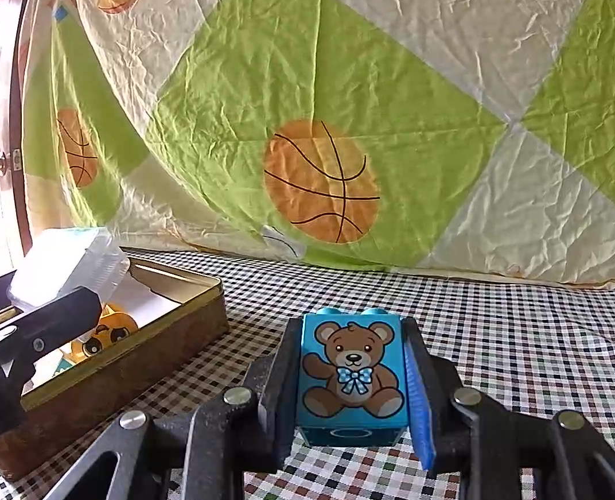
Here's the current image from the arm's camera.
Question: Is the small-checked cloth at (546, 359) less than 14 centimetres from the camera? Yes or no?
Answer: No.

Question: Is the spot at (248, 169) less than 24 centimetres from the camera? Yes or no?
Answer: No.

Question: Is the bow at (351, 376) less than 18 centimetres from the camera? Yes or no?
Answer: Yes.

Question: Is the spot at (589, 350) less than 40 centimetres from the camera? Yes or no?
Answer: Yes.

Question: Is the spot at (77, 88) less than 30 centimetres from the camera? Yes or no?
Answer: No.

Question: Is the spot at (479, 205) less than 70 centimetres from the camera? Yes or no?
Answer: Yes.

